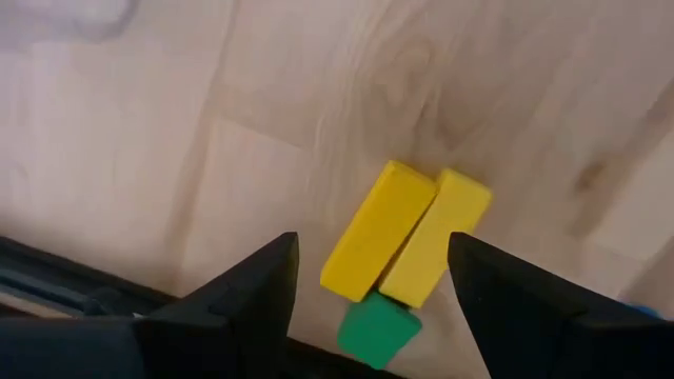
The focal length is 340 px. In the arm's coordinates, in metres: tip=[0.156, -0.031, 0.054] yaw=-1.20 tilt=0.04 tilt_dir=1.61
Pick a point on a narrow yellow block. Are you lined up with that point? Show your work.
Narrow yellow block: pixel (396, 203)
Going straight down, the gripper lands at: (366, 197)
Gap right in the picture ≈ 0.014 m
Gap up in the picture ≈ -0.002 m
Picture right, in the arm's axes = (cos(yaw), sin(yaw)) = (cos(-1.20), sin(-1.20)) = (0.362, -0.932)
Picture up, in the arm's axes = (-sin(yaw), cos(yaw)) = (0.932, 0.362)
Move = gap right × picture right + gap up × picture up = 0.014 × (0.362, -0.932) + (-0.002) × (0.932, 0.362) = (0.003, -0.014) m
Target = tip + move = (0.156, -0.031) + (0.003, -0.014) = (0.159, -0.045) m
Distance to move = √(0.003² + (-0.014)²) = 0.014 m
Lined up (within 0.02 m)? 0.014 < 0.02, so yes
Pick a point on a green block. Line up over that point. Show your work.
Green block: pixel (377, 327)
Going straight down, the gripper lands at: (366, 197)
Gap right in the picture ≈ 0.007 m
Gap up in the picture ≈ -0.070 m
Picture right, in the arm's axes = (cos(yaw), sin(yaw)) = (cos(-1.20), sin(-1.20)) = (0.362, -0.932)
Picture up, in the arm's axes = (-sin(yaw), cos(yaw)) = (0.932, 0.362)
Move = gap right × picture right + gap up × picture up = 0.007 × (0.362, -0.932) + (-0.070) × (0.932, 0.362) = (-0.063, -0.032) m
Target = tip + move = (0.156, -0.031) + (-0.063, -0.032) = (0.093, -0.063) m
Distance to move = √((-0.063)² + (-0.032)²) = 0.071 m
Lined up already (within 0.02 m)? 0.071 ≥ 0.02, so no
